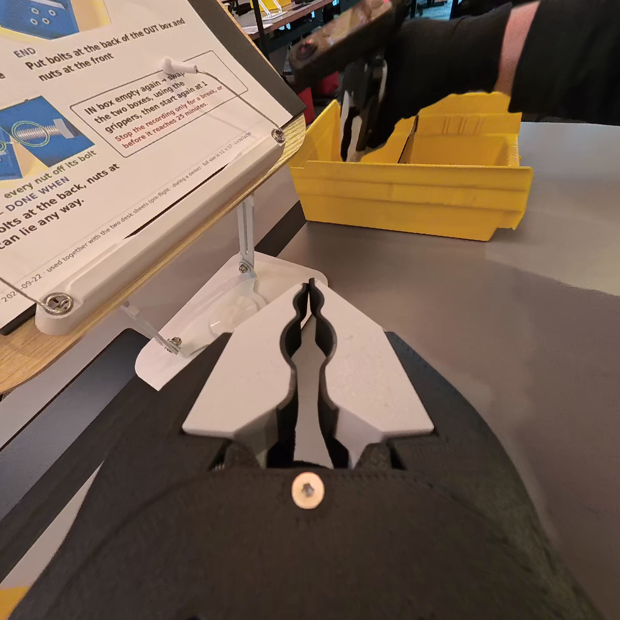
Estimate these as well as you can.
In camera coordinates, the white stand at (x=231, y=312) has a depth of 33.0 centimetres.
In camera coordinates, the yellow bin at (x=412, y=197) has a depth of 32.8 centimetres.
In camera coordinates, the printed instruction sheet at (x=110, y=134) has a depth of 16.8 centimetres.
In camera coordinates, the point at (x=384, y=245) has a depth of 37.4 centimetres.
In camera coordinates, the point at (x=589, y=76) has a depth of 23.2 centimetres.
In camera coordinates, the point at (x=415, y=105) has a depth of 31.5 centimetres.
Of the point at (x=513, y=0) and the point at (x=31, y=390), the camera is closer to the point at (x=31, y=390).
